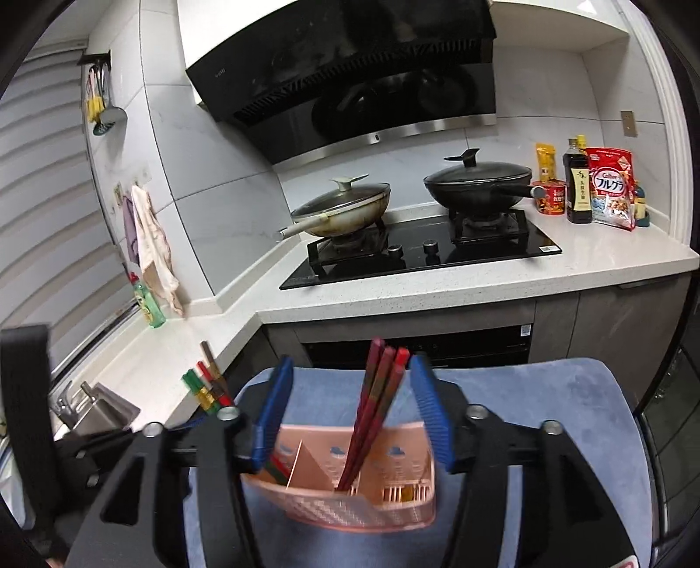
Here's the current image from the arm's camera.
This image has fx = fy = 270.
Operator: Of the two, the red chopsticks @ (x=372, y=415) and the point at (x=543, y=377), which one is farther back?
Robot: The point at (x=543, y=377) is further.
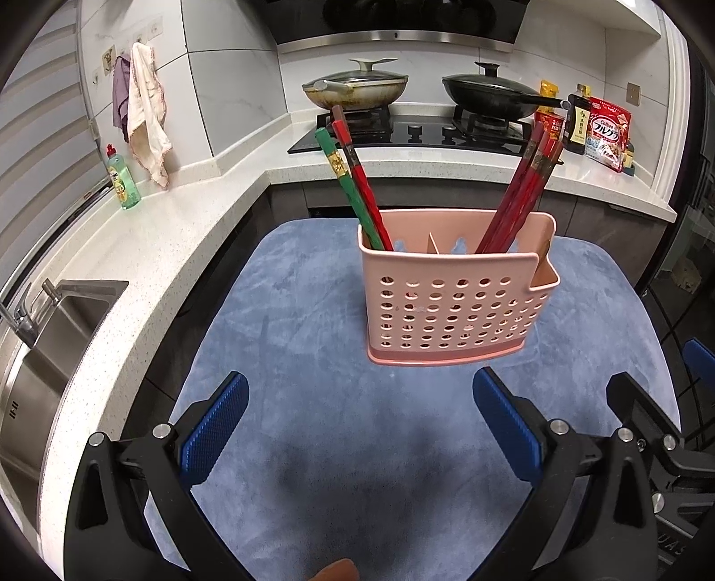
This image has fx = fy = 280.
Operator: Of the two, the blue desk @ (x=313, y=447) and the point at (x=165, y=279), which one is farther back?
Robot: The point at (x=165, y=279) is further.
